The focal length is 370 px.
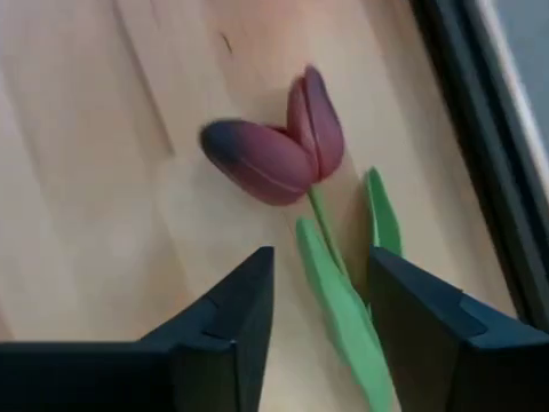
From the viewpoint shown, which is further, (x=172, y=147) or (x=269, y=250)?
(x=172, y=147)

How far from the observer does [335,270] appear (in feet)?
0.540

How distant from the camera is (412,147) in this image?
6.90 inches

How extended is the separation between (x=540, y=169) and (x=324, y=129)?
0.370ft

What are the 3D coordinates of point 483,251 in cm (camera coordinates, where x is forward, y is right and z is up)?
(17.6, 10.3, -2.2)

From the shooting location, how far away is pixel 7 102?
0.533 ft

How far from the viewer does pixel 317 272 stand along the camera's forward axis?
16.3 cm

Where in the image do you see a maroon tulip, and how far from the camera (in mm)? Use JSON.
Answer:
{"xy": [272, 155], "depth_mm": 137}

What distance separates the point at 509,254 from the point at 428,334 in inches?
5.37

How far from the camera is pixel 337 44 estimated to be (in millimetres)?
174

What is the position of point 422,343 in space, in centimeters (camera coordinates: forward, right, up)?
(7.2, 2.9, -2.7)

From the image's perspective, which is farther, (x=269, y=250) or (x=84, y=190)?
(x=84, y=190)

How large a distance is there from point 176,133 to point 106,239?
0.182ft

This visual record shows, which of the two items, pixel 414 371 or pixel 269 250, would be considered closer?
pixel 414 371

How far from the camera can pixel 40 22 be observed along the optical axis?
0.539 feet

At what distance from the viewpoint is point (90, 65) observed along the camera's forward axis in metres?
0.165

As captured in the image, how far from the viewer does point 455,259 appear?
0.176 metres

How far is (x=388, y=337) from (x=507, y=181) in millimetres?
117
